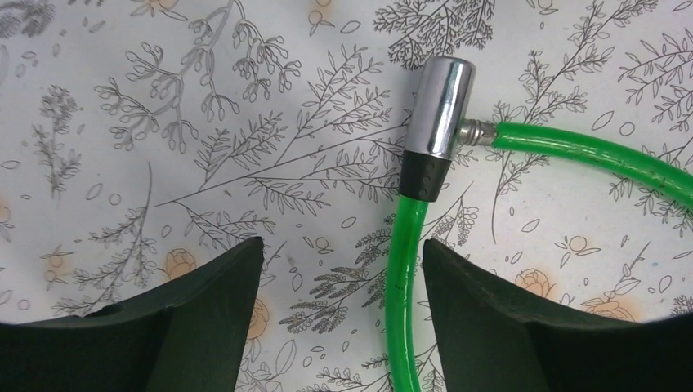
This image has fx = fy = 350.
So how far away from us is the black collar @ (424, 175) in this picture (centimeters)? 14.7 cm
Left or right of the claw is the black collar @ (424, 175)? right
What's the spacing between the jaw tips and the chrome lock cylinder @ (440, 101) (centimeters)? 7.2 cm
